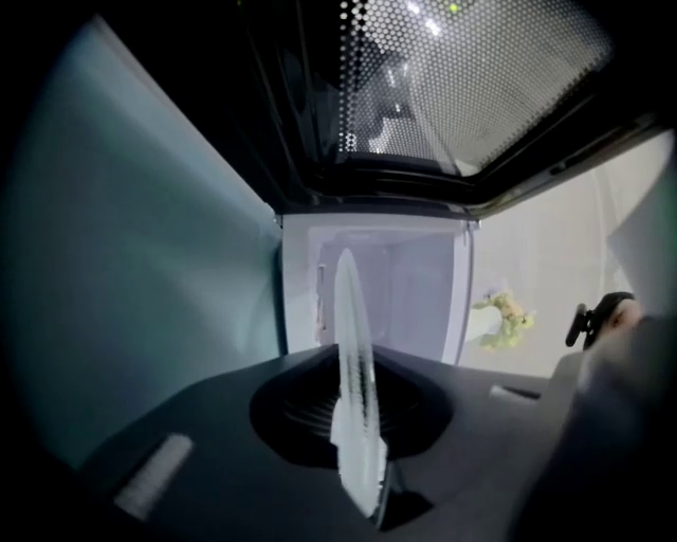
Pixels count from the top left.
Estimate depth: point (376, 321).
approx. 0.439 meters
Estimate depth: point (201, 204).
approx. 0.064 meters
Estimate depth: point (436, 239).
approx. 0.211 meters
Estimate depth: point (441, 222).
approx. 0.167 meters
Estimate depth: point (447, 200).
approx. 0.117 meters
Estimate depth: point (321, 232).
approx. 0.169 meters
